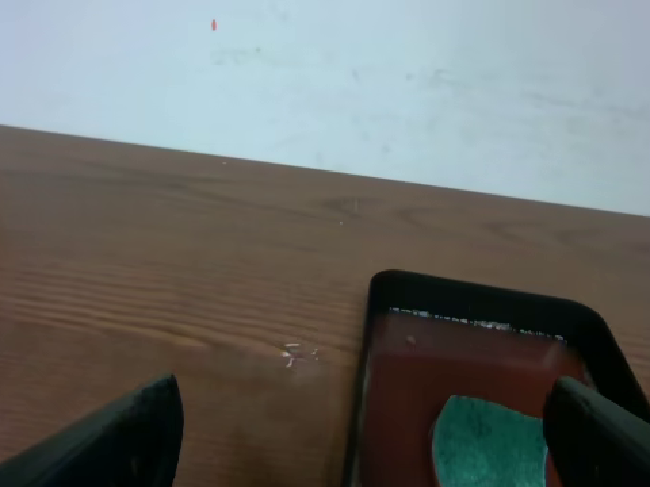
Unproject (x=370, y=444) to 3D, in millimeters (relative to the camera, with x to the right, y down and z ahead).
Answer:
(27, 120, 261)

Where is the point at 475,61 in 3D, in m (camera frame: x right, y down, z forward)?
(0.184, -0.222, 0.521)

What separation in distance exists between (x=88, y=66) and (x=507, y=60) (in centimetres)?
52.3

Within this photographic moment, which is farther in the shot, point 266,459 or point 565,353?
point 565,353

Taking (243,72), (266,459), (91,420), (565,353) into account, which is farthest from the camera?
(243,72)

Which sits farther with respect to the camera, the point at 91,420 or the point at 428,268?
the point at 428,268

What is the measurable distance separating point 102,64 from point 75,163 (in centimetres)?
13.0

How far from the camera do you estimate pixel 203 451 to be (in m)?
0.259

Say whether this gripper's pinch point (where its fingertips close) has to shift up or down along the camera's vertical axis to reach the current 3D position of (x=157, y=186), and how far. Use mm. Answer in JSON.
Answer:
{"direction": "up", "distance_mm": 101}

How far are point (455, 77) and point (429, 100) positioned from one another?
0.041 meters

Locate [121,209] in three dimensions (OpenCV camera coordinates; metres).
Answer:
(-0.213, -0.036, 0.482)

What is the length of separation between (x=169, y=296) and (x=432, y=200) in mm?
349

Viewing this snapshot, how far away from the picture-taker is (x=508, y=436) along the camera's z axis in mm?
243

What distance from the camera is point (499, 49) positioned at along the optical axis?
1.675 feet

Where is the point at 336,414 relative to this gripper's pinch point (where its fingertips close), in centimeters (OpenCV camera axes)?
(0.0, 7.8, 19.2)

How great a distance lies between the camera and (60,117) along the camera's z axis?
2.045ft

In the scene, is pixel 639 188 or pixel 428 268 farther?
pixel 639 188

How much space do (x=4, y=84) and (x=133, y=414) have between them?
0.695 m

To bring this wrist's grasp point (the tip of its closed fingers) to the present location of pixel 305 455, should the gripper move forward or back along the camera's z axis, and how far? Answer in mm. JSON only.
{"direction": "forward", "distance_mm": 165}

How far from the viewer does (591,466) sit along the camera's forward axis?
0.244ft

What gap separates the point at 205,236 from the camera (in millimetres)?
453

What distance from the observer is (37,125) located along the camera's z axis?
0.634m

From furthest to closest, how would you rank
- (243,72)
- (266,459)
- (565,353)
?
(243,72) > (565,353) > (266,459)

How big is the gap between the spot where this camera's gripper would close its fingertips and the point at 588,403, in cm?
4.5

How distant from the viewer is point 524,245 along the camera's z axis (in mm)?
497

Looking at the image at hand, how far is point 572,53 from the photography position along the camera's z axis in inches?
19.78

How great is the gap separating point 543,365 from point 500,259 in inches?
6.32
